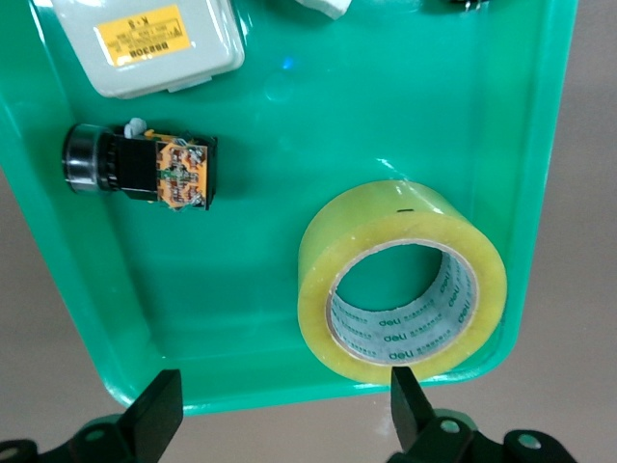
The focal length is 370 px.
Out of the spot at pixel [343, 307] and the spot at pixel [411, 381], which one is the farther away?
The farther one is the spot at pixel [343, 307].

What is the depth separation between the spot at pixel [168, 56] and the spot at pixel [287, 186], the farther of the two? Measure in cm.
It's 7.9 cm deeper.

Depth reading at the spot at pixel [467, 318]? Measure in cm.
Approximately 20.8 cm.

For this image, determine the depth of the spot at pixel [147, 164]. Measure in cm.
Close to 16.3 cm.

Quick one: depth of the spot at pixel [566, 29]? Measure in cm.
Looks like 16.4 cm.

